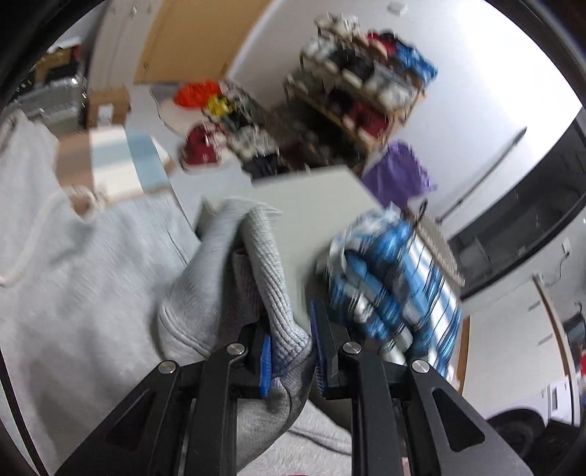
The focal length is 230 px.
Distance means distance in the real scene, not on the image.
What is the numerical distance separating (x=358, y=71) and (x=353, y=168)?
1.734 feet

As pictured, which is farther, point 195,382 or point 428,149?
point 428,149

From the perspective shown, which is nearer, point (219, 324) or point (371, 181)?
point (219, 324)

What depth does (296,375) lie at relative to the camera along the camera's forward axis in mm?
88

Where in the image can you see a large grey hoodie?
(92, 278)

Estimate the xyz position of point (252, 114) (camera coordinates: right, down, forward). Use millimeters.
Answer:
(-270, -912, 1296)

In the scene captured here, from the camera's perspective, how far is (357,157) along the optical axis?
3.580 feet

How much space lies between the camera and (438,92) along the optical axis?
2.573ft

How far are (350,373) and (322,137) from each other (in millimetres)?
1249

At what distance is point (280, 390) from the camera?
8.9 cm

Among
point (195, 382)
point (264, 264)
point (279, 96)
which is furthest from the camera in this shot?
point (279, 96)

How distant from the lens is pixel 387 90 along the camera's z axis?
2.499 ft

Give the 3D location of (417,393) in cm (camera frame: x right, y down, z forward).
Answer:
(3.9, 4.5, 5.1)

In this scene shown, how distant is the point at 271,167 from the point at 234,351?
1.083 meters

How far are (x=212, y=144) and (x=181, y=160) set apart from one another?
0.172 m

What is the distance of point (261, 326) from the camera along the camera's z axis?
0.301ft

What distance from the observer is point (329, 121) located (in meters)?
1.101

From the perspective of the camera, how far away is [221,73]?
4.843 feet
